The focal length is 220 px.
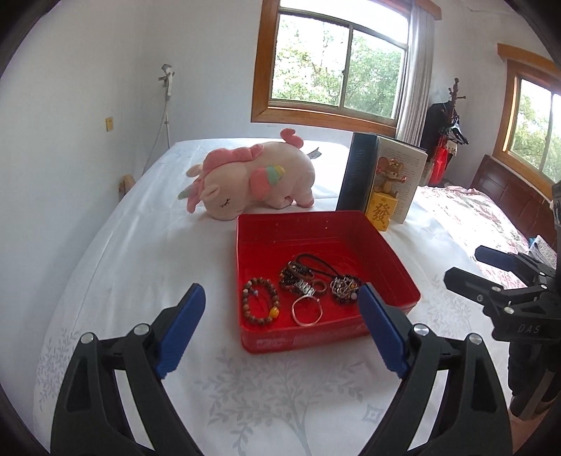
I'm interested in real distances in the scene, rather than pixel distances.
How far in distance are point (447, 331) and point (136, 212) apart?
73.0 cm

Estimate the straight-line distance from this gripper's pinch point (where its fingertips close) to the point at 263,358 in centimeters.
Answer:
16.9

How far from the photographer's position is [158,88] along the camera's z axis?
117.6 centimetres

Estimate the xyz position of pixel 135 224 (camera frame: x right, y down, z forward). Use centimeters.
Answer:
(-35.0, -1.5, 43.2)

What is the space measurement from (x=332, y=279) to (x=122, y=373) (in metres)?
0.36

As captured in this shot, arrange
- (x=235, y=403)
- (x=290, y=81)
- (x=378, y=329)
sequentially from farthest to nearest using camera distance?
1. (x=290, y=81)
2. (x=235, y=403)
3. (x=378, y=329)

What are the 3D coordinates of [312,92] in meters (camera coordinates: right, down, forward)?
(0.277, -1.239, 1.641)

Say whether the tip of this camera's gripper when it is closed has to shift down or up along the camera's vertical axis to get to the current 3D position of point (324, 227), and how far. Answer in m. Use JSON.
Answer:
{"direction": "up", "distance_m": 0.041}

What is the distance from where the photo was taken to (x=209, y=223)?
1.501 ft

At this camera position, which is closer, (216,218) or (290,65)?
(216,218)

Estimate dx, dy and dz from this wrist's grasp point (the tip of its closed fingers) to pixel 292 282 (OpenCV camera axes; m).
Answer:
(0.017, 0.044, 0.189)

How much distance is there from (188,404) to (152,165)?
2.795ft

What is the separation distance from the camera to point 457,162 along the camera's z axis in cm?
187.7

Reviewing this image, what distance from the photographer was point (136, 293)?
0.29 metres

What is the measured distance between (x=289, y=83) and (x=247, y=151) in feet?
5.26

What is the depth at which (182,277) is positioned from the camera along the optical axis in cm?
33.1

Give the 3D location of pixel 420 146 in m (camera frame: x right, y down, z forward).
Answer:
(1.519, -0.921, 1.870)

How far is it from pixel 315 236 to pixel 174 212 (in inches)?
13.41

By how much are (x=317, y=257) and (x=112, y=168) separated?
144.9 centimetres

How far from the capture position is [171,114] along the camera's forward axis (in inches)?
54.25

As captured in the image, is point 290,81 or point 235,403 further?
point 290,81

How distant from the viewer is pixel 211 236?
42.3 centimetres

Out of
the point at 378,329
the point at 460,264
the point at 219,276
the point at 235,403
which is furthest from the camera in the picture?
the point at 460,264

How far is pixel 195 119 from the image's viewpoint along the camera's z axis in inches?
58.09

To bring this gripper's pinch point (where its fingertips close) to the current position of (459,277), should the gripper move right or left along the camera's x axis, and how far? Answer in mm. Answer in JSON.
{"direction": "right", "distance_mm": 131}

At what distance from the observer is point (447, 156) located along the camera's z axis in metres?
1.80

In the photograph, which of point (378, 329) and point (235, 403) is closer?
point (378, 329)
